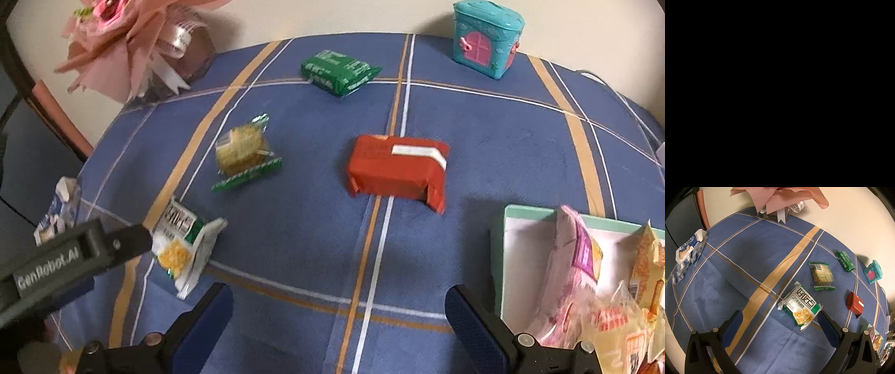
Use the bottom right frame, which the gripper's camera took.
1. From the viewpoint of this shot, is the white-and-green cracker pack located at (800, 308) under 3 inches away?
No
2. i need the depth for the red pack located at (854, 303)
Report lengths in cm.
Approximately 17.0 centimetres
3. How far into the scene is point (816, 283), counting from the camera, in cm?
Approximately 19.9 centimetres
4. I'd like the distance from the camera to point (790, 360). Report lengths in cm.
Approximately 13.0 centimetres
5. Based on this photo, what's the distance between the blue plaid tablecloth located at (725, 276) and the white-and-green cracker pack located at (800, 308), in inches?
Approximately 7.0 inches
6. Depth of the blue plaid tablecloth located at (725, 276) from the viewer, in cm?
Approximately 17.8 centimetres
